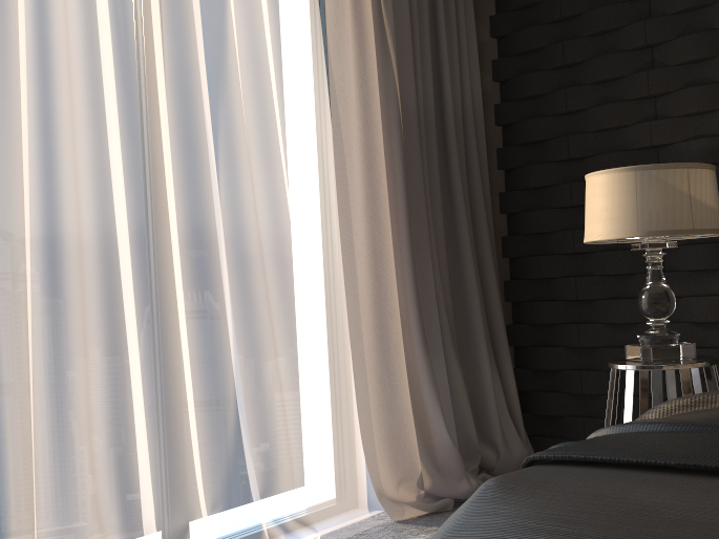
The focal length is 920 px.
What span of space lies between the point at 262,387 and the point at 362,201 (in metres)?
0.85

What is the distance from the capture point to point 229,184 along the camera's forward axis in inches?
123

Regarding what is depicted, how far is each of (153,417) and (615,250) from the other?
193 centimetres

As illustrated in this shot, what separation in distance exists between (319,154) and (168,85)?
2.14ft

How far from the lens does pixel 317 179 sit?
3.41 m

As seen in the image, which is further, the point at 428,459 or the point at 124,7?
the point at 428,459

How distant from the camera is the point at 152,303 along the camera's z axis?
284cm

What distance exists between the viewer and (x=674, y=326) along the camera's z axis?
347cm

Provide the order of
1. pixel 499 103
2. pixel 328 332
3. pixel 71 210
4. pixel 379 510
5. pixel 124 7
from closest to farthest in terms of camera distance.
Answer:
pixel 71 210, pixel 124 7, pixel 328 332, pixel 379 510, pixel 499 103

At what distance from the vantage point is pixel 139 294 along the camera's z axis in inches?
112

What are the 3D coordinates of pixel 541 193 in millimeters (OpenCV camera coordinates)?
(793, -334, 3982)

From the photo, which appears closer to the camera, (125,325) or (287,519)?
(125,325)

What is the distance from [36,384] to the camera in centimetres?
260

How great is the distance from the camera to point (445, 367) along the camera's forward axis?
375 cm

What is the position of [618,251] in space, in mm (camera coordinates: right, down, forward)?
(1046, -75, 3643)

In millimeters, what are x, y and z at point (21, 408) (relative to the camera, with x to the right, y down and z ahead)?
(-854, 355, 2474)

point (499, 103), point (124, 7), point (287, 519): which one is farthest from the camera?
point (499, 103)

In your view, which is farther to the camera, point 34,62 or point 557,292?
point 557,292

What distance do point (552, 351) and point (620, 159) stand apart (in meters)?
0.88

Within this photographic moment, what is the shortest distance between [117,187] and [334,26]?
1.20m

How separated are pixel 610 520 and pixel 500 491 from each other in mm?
249

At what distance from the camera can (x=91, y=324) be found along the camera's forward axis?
8.83 feet

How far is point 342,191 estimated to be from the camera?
3497 millimetres
